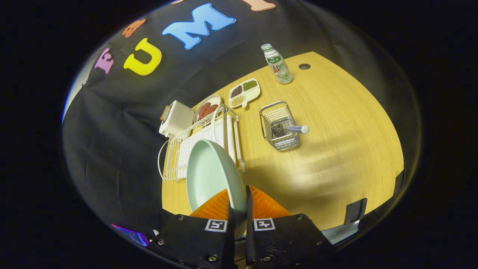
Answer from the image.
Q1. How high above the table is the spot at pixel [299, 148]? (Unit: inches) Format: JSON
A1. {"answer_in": 0.0}

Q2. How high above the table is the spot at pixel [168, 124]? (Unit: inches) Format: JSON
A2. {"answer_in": 6.2}

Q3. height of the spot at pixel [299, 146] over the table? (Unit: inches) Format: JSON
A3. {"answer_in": 0.0}

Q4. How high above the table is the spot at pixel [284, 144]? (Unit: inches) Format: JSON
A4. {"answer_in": 1.0}

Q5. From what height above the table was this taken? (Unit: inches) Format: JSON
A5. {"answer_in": 12.0}

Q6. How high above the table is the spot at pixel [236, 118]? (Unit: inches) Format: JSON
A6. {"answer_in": 0.7}

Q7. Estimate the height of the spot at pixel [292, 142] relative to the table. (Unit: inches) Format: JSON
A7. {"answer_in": 0.9}

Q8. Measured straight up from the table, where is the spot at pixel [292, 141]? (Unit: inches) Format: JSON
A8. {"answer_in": 1.1}

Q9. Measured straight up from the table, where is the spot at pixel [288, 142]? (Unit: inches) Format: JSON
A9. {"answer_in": 1.0}

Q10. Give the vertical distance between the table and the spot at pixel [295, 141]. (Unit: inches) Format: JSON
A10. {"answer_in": 1.0}

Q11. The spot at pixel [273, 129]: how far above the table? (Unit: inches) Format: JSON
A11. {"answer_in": 0.7}

